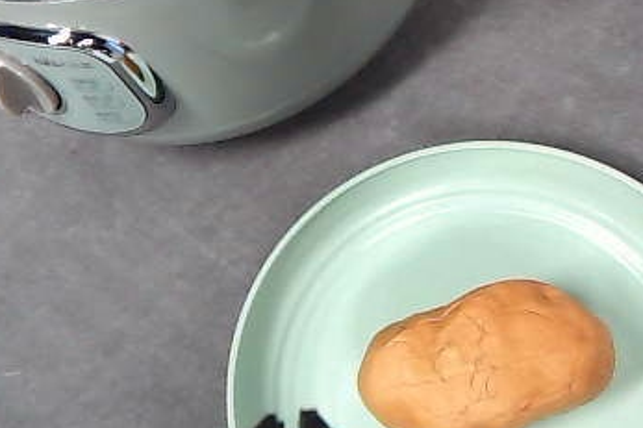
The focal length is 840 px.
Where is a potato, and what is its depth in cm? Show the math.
Location: (508, 354)
Edges: (371, 411), (596, 319)
Size in the image = √((596 - 371)² + (411 - 319)²) = 243 px
True size ≈ 8.7 cm
Distance = focal length × true size / size in the image = 840 × 8.7 / 243 = 30.1 cm
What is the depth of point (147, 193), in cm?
42.2
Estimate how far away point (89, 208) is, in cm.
42.9
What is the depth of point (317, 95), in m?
0.380
